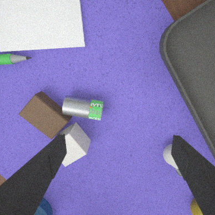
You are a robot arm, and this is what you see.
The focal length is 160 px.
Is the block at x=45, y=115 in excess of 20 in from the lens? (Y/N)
N.
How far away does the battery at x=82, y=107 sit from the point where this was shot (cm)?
20.6 cm.
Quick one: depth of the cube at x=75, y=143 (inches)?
8.3 in.
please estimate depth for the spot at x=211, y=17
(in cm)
18.4 cm.
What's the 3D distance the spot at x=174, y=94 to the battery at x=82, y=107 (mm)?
126 mm.
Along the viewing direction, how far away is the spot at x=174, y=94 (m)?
0.219 m.
